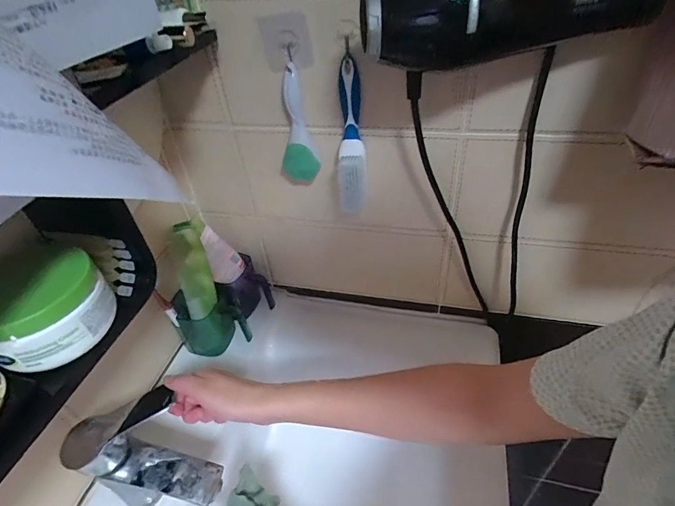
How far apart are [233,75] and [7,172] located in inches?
14.47

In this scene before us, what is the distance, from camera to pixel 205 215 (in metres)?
0.655

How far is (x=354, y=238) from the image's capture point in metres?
0.613

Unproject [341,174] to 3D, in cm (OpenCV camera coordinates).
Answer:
(0.5, -10.0, 49.9)

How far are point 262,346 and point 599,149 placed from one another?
1.775 ft

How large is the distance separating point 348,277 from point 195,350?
0.908 ft

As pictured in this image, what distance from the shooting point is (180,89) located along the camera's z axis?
1.672 feet

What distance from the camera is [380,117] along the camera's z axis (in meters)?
0.476

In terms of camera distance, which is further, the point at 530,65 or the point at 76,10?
the point at 530,65

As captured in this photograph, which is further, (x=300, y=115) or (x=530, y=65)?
(x=300, y=115)

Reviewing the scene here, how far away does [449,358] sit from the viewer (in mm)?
649

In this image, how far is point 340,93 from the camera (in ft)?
1.517

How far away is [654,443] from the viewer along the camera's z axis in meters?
0.244

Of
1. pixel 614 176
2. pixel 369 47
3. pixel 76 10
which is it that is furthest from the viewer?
pixel 614 176

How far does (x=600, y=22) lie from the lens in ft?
1.076

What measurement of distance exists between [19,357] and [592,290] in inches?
26.12

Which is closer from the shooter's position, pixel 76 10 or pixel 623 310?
pixel 76 10

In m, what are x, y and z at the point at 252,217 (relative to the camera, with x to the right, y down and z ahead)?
(-0.137, -0.057, 0.635)

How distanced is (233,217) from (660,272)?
616 mm

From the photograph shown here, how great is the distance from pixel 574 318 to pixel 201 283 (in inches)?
22.46

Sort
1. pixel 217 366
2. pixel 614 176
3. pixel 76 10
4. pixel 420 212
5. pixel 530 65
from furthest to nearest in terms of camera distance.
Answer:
pixel 217 366 > pixel 420 212 > pixel 614 176 > pixel 530 65 > pixel 76 10

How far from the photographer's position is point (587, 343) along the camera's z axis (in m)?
0.295

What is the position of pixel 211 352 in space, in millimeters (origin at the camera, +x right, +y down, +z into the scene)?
(-201, 159, 626)
